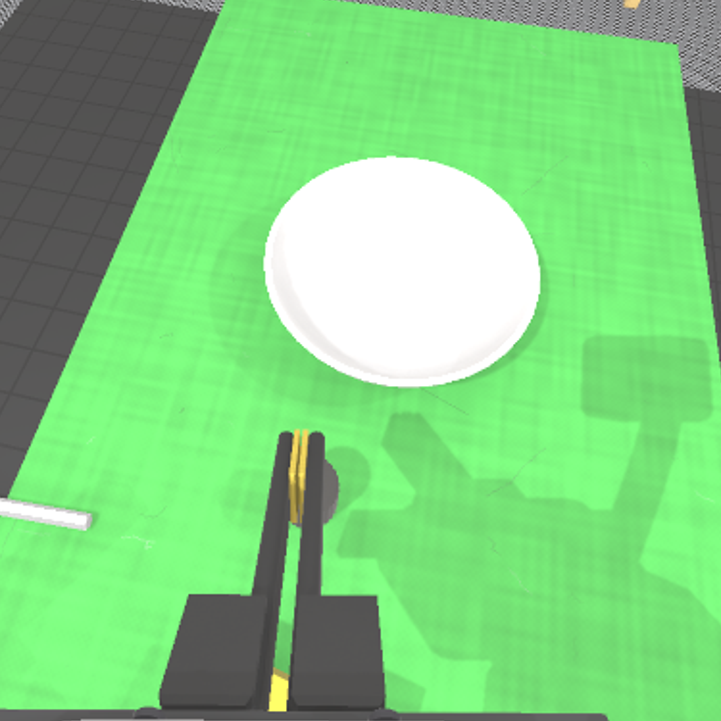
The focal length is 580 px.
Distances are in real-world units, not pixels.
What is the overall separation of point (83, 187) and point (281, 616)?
0.791 ft

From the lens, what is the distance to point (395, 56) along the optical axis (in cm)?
36.3

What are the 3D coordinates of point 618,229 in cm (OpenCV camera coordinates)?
(13.6, -7.0, 31.3)

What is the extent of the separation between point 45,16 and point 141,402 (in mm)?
291

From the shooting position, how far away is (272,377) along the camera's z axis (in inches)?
10.45

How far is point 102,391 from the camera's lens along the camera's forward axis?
0.26 metres

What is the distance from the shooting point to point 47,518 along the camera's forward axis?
228 mm

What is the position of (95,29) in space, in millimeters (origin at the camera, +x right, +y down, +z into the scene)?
(-173, -216, 360)

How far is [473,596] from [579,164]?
24.0 centimetres

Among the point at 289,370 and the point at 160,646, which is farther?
the point at 289,370

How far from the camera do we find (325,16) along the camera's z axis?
0.38 metres

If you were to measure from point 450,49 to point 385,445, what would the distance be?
26.7 centimetres

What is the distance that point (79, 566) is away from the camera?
0.23m

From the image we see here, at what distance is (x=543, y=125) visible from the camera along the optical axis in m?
0.34

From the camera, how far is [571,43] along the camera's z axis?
37.7 cm
